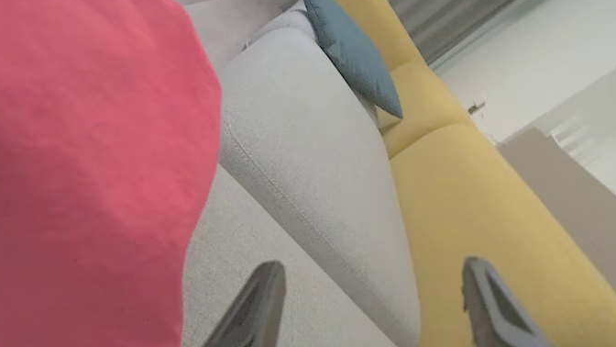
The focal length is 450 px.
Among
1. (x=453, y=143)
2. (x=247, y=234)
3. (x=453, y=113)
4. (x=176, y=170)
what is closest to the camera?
(x=176, y=170)

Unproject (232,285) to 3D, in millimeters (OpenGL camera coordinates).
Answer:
(-56, -84, -337)

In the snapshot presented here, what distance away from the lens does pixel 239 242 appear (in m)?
0.387

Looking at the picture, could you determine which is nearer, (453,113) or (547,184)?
(547,184)

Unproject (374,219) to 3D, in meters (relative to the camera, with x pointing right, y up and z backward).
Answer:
(0.125, -0.086, -0.832)

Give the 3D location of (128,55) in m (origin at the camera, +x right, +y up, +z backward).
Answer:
(-0.064, 0.042, -0.179)

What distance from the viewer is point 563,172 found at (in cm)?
148.0

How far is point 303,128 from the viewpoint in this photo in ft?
2.669

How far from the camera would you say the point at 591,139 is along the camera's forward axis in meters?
1.838

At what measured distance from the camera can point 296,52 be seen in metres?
1.225

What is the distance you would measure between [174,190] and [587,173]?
1.562 m

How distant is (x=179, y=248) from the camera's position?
17.7 cm

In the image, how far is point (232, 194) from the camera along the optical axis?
1.476ft

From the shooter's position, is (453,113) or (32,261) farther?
(453,113)

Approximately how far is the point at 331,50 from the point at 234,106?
102.7cm

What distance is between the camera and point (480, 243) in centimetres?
96.5

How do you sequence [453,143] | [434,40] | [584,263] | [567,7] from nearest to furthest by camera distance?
[584,263]
[453,143]
[567,7]
[434,40]

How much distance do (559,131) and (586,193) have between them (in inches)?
21.66

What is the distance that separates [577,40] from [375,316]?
2.148m

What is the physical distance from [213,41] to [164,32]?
175.8 centimetres

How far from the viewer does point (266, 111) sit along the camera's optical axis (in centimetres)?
74.4

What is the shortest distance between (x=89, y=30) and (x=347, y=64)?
1.554 metres

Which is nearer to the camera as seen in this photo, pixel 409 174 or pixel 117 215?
pixel 117 215
